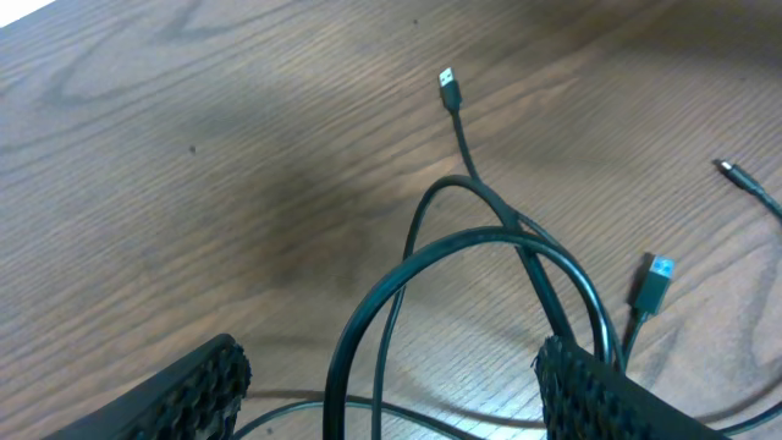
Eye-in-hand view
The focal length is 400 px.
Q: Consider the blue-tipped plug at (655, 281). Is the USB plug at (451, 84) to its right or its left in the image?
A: left
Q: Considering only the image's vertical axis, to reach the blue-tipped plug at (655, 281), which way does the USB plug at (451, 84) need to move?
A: down
